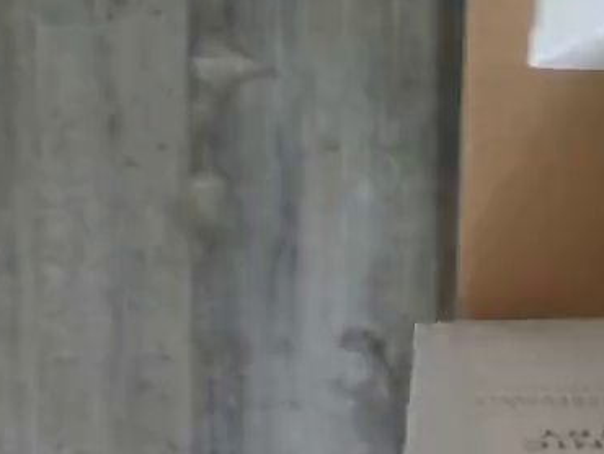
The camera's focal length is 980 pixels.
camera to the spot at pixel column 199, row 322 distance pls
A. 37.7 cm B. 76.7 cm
A. 37.7 cm
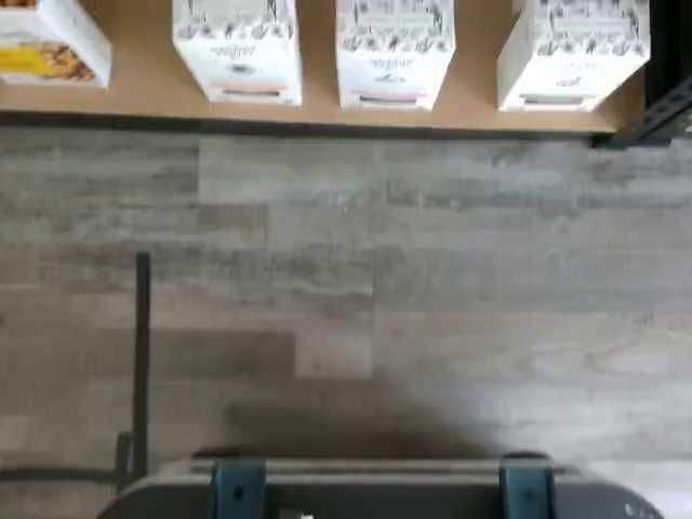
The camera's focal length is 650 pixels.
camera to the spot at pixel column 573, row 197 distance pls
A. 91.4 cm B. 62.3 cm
A. 91.4 cm
